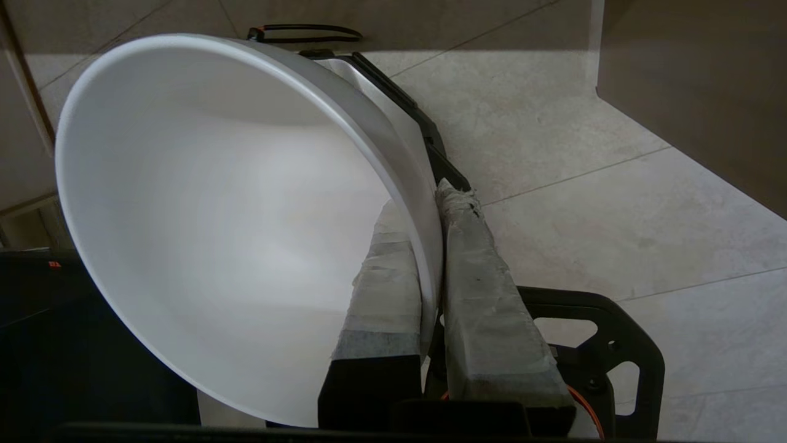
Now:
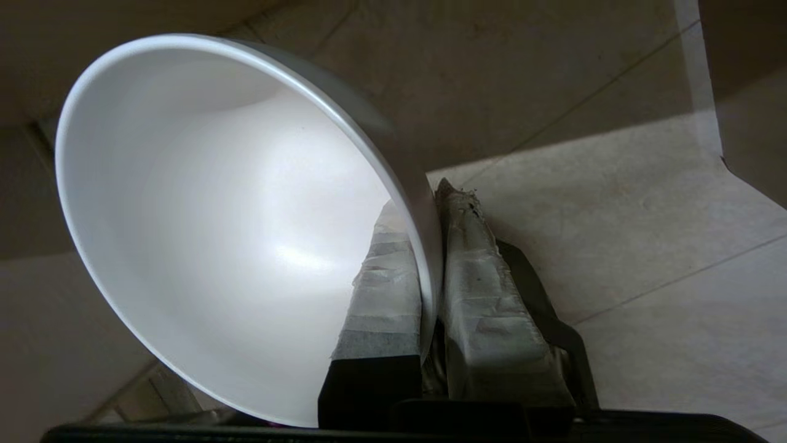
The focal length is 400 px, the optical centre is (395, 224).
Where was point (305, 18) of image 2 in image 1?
out of view
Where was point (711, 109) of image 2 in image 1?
[597, 52]
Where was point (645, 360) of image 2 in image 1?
[509, 251]
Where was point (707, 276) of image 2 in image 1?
[566, 186]
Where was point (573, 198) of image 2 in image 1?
[489, 101]
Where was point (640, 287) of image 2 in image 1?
[520, 187]
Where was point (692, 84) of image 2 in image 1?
[591, 26]
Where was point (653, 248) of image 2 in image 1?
[536, 156]
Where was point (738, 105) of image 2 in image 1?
[611, 37]
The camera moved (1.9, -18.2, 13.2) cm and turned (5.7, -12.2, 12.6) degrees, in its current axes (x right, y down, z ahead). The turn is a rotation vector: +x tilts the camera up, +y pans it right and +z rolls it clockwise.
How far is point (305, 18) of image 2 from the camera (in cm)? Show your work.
In image 1: out of view, so can't triangulate
Depth by eye ≈ 65.1 cm
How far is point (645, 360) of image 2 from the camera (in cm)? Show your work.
In image 1: (509, 251)
Lens distortion: small
With the camera's turn undone = (509, 251) rotated by (-5.7, 12.2, -12.6) degrees = (618, 257)
Shift in y = 257 - 360 = -103 px
Pixels from centre = 257 - 224 = 33 px
Depth = (focal length × move down - pixels from centre × move ahead) / shift = (400 × (-18.2) - 33 × 13.2) / (-103) = (-7280 - 435.6) / (-103) = -7715.6 / (-103) = 74.9 cm
